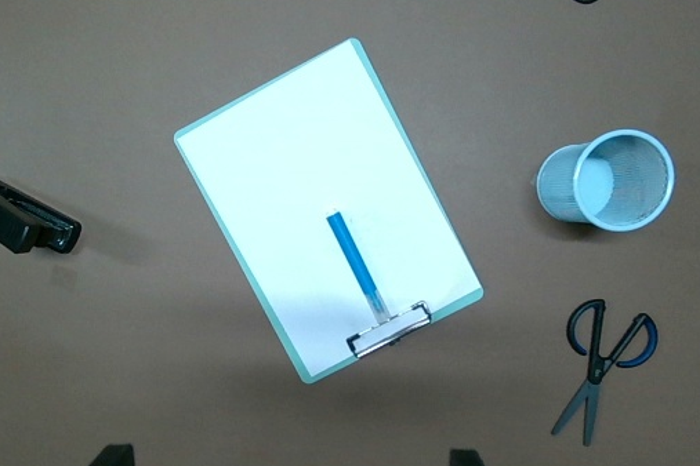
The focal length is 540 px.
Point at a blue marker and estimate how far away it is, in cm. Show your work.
Location: (336, 221)
Edges: (332, 214), (384, 320)
Span in the image = √((384 - 332)² + (320 - 214)²) = 118 px
Actual span ≈ 12.8 cm
Distance = focal length · actual span / span in the image = 540 · 12.8 / 118 = 58.6 cm
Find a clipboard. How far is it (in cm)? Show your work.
Location: (311, 148)
Edges: (264, 85), (393, 342)
Span in the image = √((393 - 264)² + (342 - 85)²) = 288 px
Actual span ≈ 30.8 cm
Distance = focal length · actual span / span in the image = 540 · 30.8 / 288 = 57.8 cm
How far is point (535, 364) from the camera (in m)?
0.585
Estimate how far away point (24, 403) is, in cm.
60.8
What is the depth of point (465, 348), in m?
0.586
